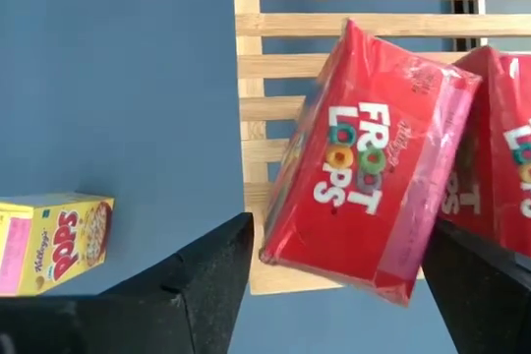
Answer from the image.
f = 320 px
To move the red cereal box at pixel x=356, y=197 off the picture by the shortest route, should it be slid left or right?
Right
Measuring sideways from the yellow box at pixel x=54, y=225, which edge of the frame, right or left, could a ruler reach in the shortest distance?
Left
